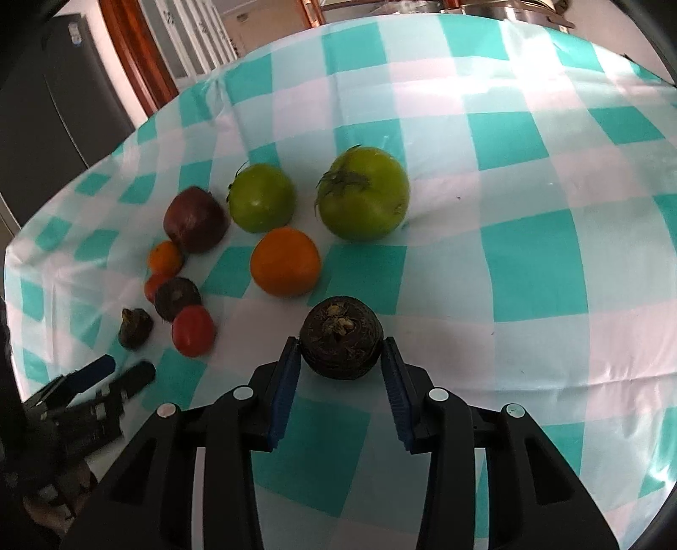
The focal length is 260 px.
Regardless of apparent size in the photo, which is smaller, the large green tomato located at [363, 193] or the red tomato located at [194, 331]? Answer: red tomato
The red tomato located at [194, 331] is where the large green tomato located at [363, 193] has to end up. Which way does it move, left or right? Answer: left
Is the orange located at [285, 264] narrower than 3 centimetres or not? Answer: No.
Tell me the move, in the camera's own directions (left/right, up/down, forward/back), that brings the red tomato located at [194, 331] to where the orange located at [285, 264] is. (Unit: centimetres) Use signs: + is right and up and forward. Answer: [6.2, 4.2, 0.3]
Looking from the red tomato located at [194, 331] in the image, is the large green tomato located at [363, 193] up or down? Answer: up
